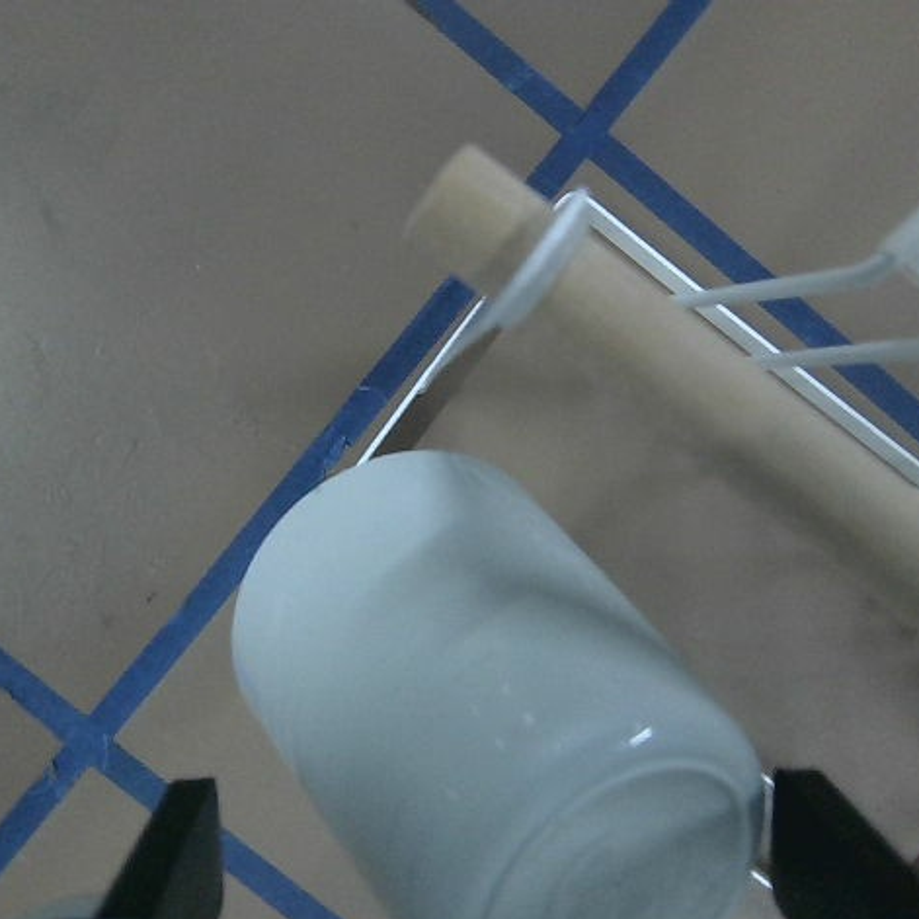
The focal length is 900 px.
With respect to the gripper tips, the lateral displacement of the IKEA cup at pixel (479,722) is 4 millimeters to the left.
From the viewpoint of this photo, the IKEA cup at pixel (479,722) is 129 millimeters away.
